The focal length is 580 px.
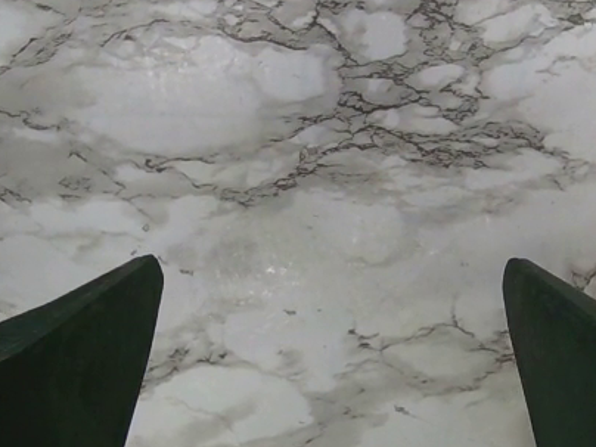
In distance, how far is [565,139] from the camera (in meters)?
0.27

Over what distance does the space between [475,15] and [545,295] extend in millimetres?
178

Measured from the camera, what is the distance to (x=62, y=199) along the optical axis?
27.7 cm

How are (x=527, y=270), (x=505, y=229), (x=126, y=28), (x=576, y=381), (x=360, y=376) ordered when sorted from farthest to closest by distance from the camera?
(x=360, y=376), (x=505, y=229), (x=126, y=28), (x=527, y=270), (x=576, y=381)

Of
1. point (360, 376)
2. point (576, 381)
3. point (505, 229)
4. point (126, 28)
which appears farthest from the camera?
point (360, 376)

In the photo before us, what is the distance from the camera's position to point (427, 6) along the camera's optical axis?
25.0 cm

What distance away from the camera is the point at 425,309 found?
29.4 centimetres

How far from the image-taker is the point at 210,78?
0.856ft

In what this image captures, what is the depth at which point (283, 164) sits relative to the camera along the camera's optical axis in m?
0.27

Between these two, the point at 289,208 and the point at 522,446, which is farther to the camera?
the point at 522,446

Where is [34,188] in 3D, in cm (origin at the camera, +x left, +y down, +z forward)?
(12.0, -1.7, 27.6)

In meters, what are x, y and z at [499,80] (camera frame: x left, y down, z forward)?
(-0.094, -0.067, 0.260)

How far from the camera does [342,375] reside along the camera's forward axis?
0.30m

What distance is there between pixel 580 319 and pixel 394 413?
23.1cm

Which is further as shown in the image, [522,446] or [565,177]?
[522,446]

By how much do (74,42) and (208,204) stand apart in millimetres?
91

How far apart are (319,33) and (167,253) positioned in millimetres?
125

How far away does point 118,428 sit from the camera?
0.13m

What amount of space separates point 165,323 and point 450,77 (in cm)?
18.2

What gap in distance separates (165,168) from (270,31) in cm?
7.9

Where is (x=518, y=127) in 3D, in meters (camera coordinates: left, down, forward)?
(-0.105, -0.046, 0.266)

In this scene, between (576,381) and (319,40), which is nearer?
(576,381)

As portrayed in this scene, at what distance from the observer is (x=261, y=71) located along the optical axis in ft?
0.85
